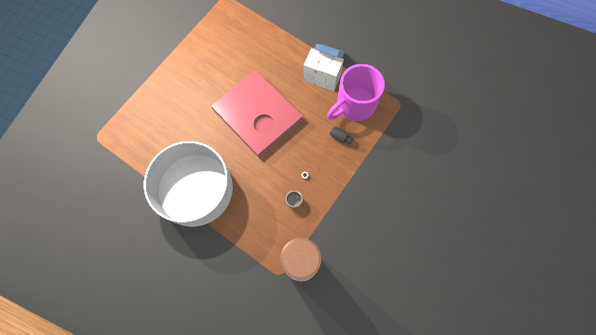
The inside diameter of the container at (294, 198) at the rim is 1.1 inches.
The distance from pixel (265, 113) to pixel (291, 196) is 7.1 inches.
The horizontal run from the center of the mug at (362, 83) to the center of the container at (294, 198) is 9.8 inches.
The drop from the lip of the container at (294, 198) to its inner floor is 0.8 inches.
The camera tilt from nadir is 17 deg.
